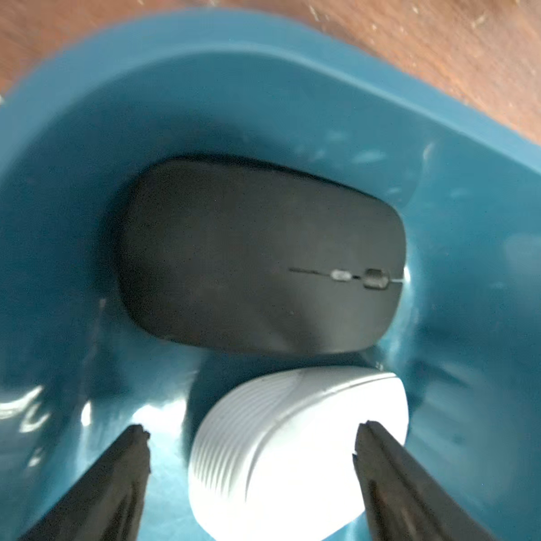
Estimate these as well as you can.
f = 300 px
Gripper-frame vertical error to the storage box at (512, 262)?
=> Up: 44 mm.
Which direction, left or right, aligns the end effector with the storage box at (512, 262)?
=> Right.
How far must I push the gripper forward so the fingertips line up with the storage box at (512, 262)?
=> 27 mm.
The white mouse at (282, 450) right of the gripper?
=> Yes.
